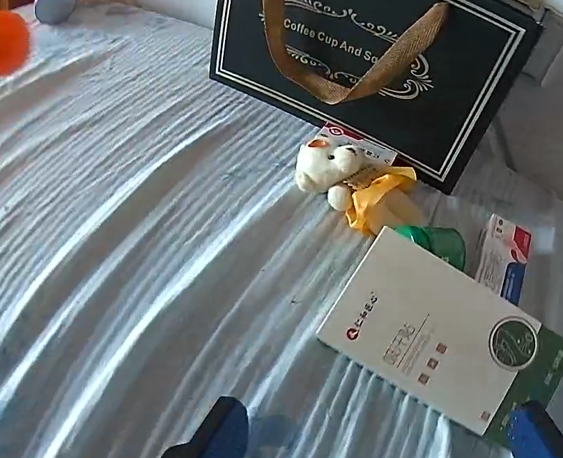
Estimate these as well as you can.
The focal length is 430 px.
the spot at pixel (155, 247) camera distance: 11.6 inches
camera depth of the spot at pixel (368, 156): 14.1 inches
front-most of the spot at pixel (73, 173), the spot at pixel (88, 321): The spot at pixel (88, 321)
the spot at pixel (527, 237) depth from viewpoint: 12.5 inches
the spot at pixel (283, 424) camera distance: 8.8 inches
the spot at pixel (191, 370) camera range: 9.4 inches
